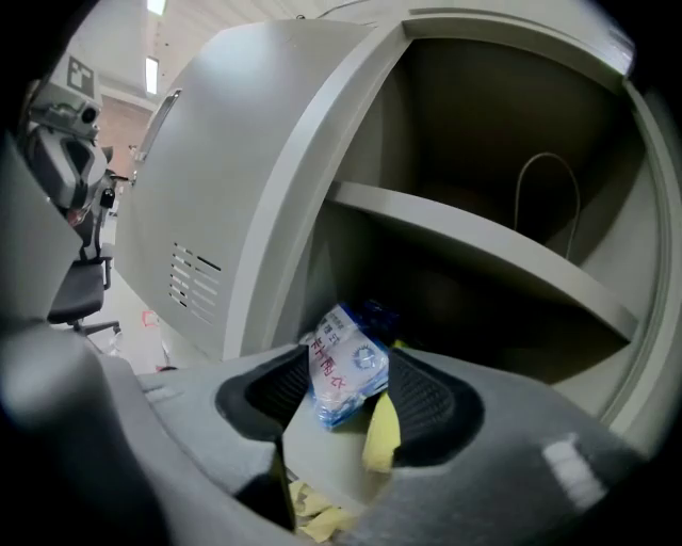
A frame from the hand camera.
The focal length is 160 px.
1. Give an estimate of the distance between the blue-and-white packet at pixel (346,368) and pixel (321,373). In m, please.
~0.028 m.
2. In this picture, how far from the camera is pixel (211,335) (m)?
~0.134 m.
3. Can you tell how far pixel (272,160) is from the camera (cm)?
~11.0 cm.
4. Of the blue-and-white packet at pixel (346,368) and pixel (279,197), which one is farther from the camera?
The blue-and-white packet at pixel (346,368).
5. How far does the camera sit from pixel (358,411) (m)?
~0.139 m.
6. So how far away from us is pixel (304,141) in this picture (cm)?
~9.2 cm.
